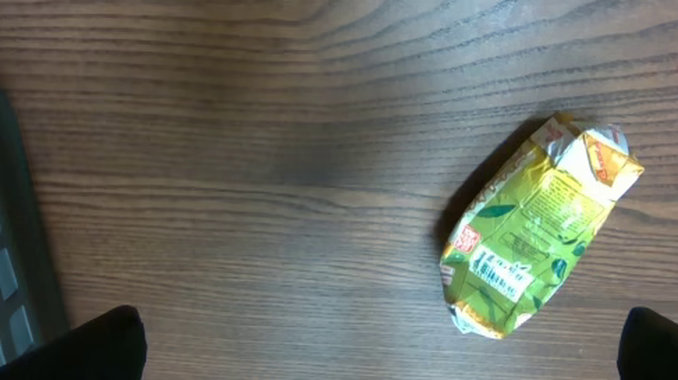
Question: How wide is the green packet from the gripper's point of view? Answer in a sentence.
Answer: The green packet has a width of 7 centimeters.

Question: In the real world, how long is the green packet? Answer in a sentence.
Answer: At full length, the green packet measures close to 14 centimeters.

